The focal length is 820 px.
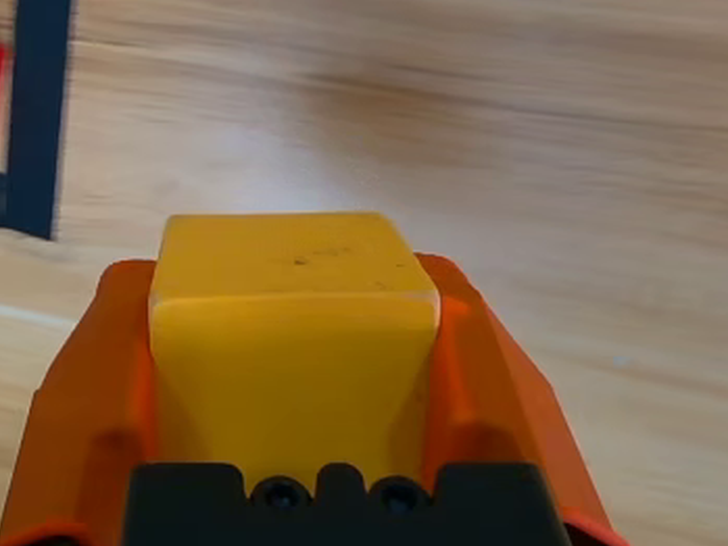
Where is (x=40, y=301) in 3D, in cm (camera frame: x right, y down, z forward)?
(-11.2, 1.0, 27.1)

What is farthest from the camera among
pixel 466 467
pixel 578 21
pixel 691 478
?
pixel 691 478

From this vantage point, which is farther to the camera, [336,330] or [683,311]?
[683,311]

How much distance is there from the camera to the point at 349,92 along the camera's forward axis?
24.5 cm

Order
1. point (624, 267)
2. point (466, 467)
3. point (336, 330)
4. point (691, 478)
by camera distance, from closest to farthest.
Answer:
point (466, 467), point (336, 330), point (624, 267), point (691, 478)

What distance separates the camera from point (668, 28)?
0.238 m

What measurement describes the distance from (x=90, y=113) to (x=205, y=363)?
16.2cm

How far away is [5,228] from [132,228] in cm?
4.5

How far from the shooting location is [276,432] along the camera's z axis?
122 millimetres

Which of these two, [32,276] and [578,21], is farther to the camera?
[32,276]

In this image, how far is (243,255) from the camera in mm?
127

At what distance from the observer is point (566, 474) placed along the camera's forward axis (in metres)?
0.100

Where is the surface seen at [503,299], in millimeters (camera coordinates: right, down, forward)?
(43, 8, 265)

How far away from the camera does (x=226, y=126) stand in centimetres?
25.0

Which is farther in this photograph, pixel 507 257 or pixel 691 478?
pixel 691 478

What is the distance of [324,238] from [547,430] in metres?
0.048

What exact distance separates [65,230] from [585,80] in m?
0.168

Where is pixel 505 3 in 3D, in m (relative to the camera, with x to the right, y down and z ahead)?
(0.040, -0.077, 0.236)

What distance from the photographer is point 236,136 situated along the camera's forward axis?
25.1cm

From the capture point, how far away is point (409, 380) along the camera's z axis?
0.122 metres

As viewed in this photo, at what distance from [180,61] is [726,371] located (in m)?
0.194

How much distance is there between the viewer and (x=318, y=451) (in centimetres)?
12.4

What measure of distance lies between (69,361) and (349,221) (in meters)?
0.054
